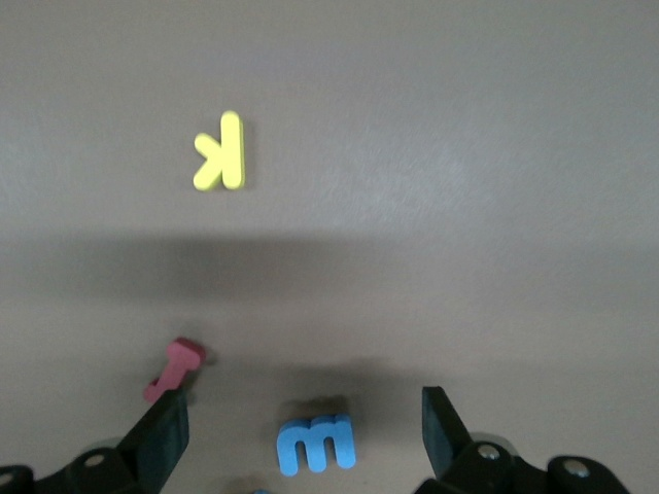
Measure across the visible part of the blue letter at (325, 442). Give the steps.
Real size ≈ 3.6 cm
Edges: (277, 449), (354, 439)
Apparent size = sqrt((354 - 277)^2 + (449 - 439)^2) = 78 px
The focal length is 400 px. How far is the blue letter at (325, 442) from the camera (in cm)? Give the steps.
Depth = focal length * real size / apparent size = 400 * 3.6 / 78 = 18.5 cm
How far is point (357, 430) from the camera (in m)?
0.196
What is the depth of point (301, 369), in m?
0.193
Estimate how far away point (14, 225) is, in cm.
18.4
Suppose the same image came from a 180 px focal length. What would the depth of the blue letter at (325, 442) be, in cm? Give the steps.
Depth = focal length * real size / apparent size = 180 * 3.6 / 78 = 8.3 cm
